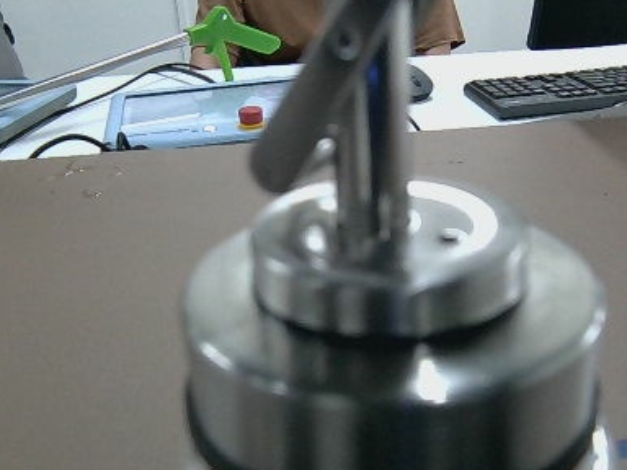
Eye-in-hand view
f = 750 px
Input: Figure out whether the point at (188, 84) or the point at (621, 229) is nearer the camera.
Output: the point at (621, 229)
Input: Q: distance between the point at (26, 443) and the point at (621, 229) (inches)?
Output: about 14.3 inches
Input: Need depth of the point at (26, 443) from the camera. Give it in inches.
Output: about 12.6 inches
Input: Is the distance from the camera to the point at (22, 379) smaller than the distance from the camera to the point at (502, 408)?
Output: nope
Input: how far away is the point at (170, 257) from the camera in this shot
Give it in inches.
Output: about 18.4 inches
